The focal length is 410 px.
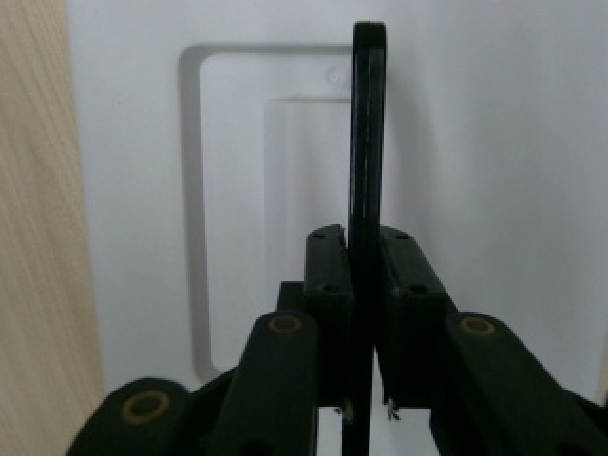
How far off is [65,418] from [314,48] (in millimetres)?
181

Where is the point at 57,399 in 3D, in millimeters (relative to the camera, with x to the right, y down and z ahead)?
(-104, 73, 177)

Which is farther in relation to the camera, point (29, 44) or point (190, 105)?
point (29, 44)

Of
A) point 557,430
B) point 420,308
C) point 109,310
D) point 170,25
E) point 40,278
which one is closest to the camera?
point 557,430

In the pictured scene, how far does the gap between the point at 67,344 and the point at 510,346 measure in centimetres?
17.1

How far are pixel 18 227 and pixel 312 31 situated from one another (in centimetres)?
13.3

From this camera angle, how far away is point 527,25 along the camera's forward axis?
0.414 ft

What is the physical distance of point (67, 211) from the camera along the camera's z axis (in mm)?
160

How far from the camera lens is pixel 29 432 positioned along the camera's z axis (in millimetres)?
180

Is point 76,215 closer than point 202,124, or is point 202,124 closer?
point 202,124

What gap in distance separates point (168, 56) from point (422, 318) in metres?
0.102

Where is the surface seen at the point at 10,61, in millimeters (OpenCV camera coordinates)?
(-105, -59, 149)

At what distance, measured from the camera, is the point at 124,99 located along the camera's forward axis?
12.5 centimetres

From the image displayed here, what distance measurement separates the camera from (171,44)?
12.1 centimetres

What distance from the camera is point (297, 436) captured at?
0.048 meters

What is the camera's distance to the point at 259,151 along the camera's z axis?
13.2 cm

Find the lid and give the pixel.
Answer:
(529,143)

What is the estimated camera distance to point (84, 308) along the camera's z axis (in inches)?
6.63
